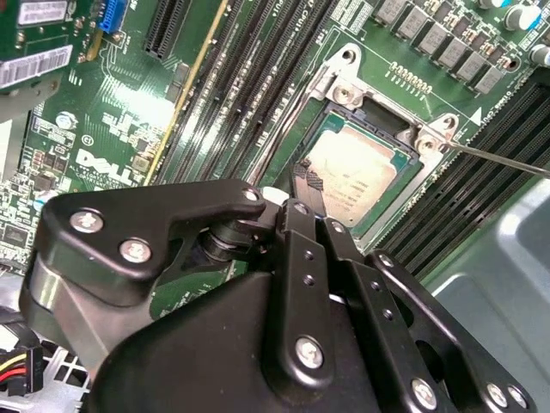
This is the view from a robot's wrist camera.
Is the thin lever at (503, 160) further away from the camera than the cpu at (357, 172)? no
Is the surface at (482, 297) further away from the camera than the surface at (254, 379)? yes
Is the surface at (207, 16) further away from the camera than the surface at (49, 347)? no
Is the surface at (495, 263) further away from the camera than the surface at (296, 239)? yes
